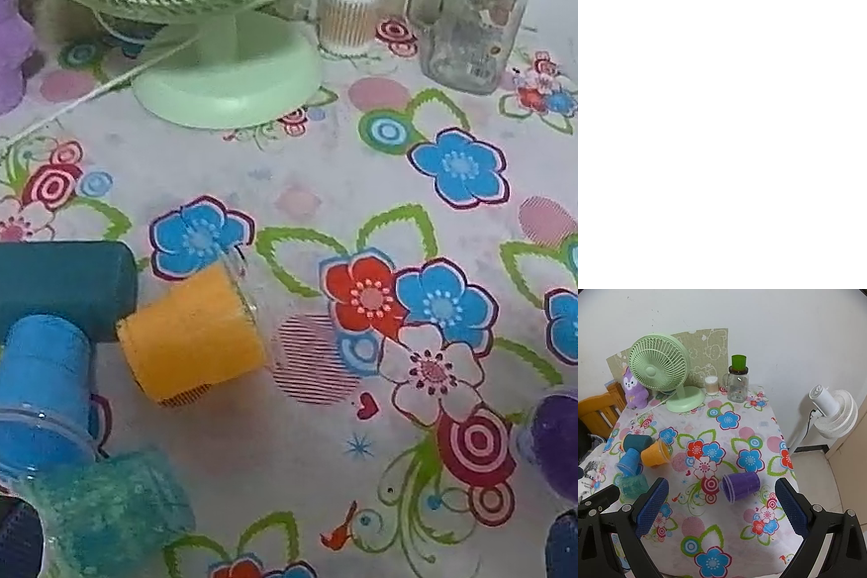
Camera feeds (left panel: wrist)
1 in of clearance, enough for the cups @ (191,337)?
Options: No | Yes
No
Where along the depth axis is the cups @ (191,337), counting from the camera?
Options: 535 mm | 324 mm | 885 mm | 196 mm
324 mm
